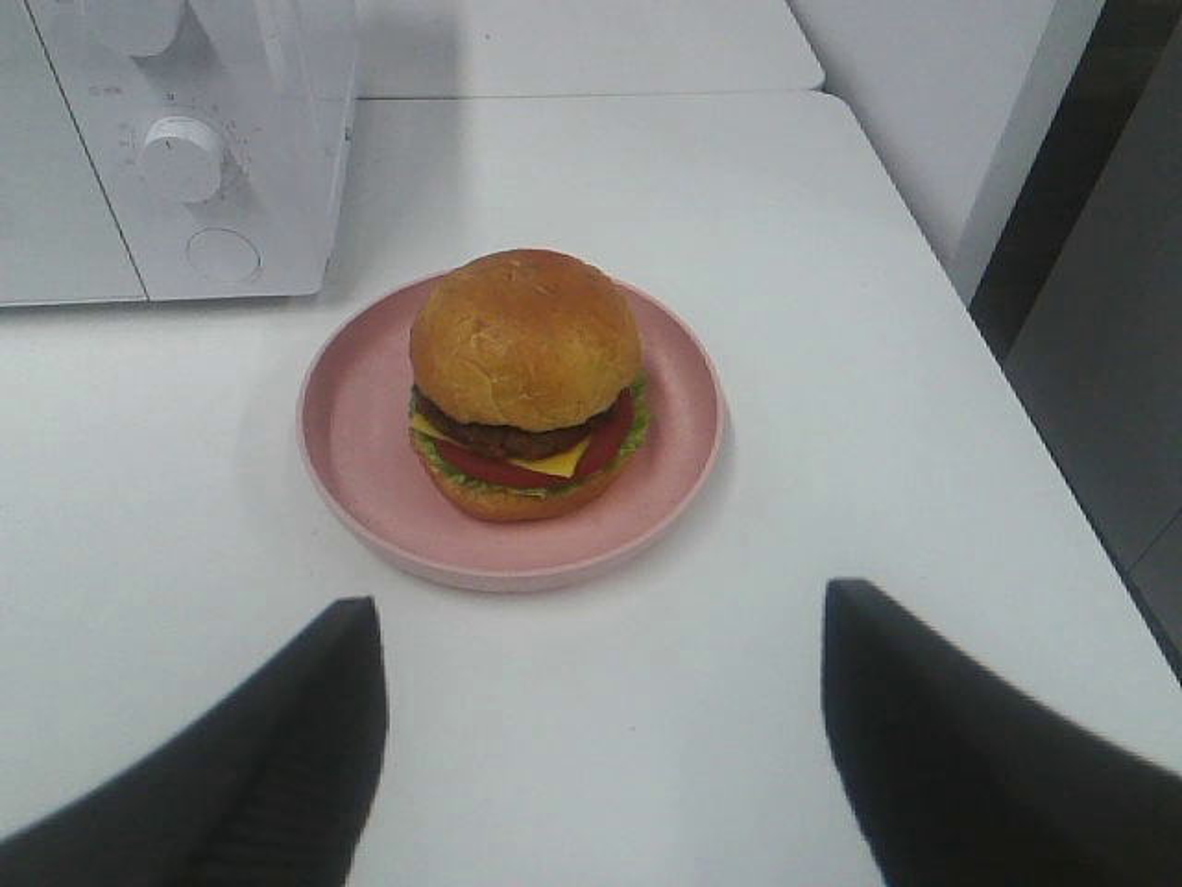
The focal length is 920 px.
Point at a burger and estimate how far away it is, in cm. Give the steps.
Location: (527, 398)
Opposite edges: (529, 250), (529, 518)
Span in the image = 518 − 250 = 268 px
Real span ≈ 11.8 cm
Depth = focal length × real span ÷ span in the image = 920 × 11.8 ÷ 268 = 40.5 cm
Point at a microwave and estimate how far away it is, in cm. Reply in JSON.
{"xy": [174, 130], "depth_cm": 42.2}
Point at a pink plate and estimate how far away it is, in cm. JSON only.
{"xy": [359, 457], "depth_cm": 44.3}
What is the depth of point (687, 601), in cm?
40.7
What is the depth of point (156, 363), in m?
0.50
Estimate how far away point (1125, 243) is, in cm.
111.9
